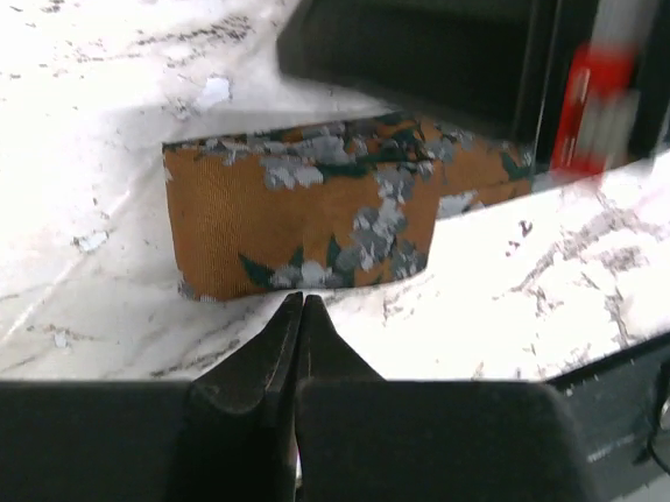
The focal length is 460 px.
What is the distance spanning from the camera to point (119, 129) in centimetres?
12.2

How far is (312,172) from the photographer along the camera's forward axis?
0.11 metres

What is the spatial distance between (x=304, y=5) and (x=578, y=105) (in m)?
0.08

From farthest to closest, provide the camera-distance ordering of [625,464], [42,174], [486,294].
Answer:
[625,464] > [486,294] > [42,174]

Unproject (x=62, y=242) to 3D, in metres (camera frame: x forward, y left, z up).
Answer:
(0.124, 0.076, 0.002)

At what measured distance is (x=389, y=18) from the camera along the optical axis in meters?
0.10

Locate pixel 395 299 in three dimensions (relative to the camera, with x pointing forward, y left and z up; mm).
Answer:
(187, -25, -20)

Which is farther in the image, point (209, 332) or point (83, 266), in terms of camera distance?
point (209, 332)

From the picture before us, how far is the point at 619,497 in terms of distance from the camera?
0.35 metres

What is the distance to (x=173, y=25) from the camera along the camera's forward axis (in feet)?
0.40

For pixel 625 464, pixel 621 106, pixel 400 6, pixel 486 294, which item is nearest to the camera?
pixel 621 106

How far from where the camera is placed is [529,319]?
0.23 metres

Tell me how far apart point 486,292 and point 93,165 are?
0.552 feet

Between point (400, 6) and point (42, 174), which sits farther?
point (42, 174)

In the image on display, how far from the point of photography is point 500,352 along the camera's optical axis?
231 millimetres

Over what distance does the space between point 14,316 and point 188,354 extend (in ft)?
0.17

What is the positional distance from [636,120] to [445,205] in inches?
4.58

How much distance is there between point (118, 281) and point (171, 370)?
3.6 centimetres

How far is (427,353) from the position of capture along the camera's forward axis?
0.21 meters

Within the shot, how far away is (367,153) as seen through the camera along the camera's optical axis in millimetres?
128

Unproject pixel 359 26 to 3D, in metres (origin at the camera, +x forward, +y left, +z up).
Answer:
(0.106, -0.006, 0.053)

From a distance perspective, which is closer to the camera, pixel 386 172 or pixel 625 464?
pixel 386 172

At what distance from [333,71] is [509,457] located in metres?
0.11
